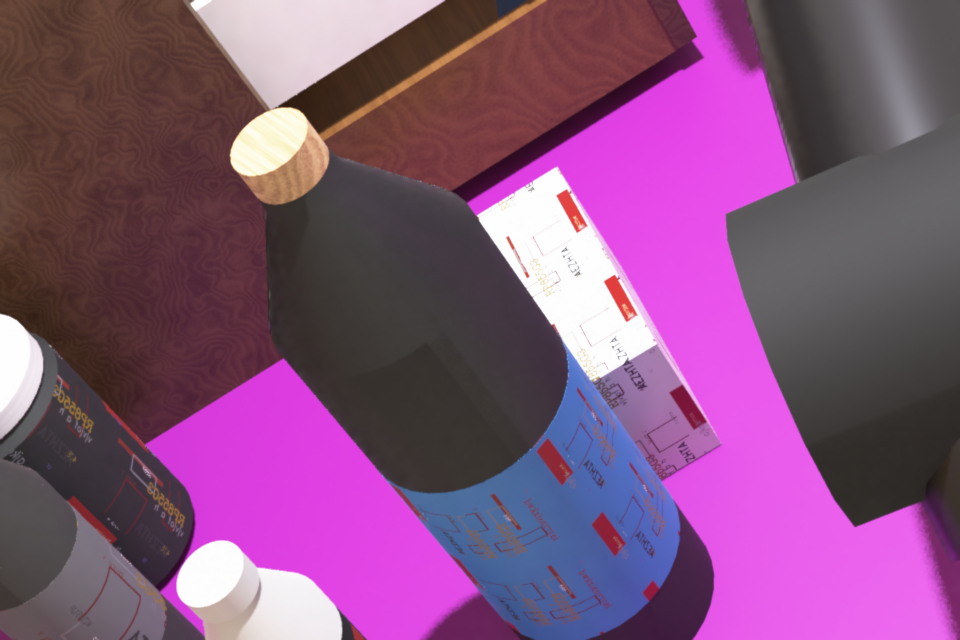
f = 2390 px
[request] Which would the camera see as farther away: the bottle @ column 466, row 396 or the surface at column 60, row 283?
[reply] The surface at column 60, row 283.
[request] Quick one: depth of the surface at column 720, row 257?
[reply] 113.0 cm.
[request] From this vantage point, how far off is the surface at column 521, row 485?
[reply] 90.5 cm.
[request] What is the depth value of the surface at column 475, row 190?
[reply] 123.3 cm.
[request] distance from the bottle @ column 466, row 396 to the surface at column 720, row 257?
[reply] 29.4 cm.
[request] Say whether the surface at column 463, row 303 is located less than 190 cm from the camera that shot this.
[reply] Yes.
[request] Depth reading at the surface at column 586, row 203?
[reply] 119.1 cm.
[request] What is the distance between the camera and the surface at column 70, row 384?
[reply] 109.8 cm.
